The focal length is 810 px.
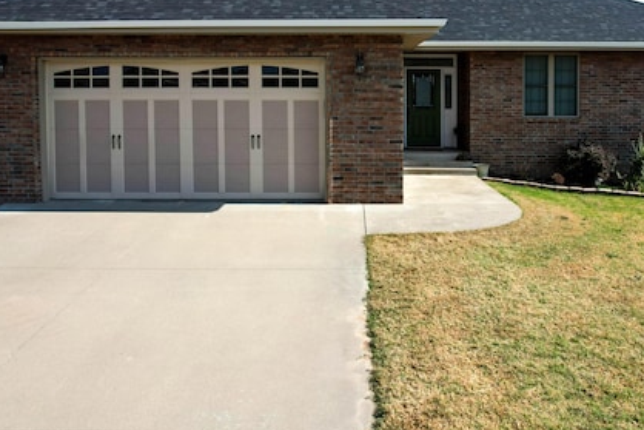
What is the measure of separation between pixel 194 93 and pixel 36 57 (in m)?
2.55

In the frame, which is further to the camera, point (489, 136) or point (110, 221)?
point (489, 136)

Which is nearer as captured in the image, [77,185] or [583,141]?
[77,185]

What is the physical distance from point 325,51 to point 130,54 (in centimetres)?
313

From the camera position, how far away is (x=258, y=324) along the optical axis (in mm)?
7362

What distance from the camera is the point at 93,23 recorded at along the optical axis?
12540 millimetres

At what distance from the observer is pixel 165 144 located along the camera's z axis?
1356 centimetres

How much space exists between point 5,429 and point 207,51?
8.68 meters

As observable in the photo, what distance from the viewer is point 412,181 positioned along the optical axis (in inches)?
630

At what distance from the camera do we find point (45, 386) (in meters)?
6.02

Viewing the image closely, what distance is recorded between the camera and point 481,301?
787 centimetres

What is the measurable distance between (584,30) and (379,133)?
289 inches

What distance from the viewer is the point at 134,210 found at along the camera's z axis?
12.6 metres

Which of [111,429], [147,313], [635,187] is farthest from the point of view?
[635,187]

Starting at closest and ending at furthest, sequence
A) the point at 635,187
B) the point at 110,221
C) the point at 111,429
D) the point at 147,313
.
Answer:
the point at 111,429 → the point at 147,313 → the point at 110,221 → the point at 635,187

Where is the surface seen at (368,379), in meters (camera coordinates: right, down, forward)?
(0.35, 1.20, 6.00)

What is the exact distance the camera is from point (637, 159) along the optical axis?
16.6 m

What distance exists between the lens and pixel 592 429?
16.8 feet

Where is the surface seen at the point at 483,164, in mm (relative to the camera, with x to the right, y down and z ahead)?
(3560, -1123, 17801)

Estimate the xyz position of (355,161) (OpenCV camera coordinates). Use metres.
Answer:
(0.54, -0.87, 13.13)

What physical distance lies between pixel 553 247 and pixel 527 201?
3.73 metres

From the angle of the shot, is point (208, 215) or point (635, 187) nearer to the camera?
point (208, 215)

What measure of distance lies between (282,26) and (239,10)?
2.71 feet
